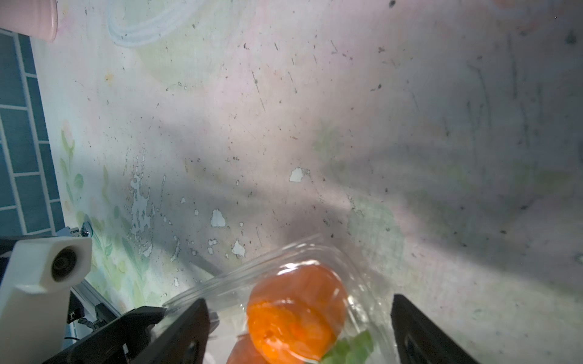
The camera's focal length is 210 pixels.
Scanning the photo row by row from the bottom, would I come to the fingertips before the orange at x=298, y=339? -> No.
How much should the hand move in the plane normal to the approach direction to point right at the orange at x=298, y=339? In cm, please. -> Go 0.2 cm to the right and 4.2 cm down.
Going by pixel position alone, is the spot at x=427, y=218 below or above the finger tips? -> In the photo, the spot at x=427, y=218 is above the finger tips.
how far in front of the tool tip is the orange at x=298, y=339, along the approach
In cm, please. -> Around 0.9 cm to go.
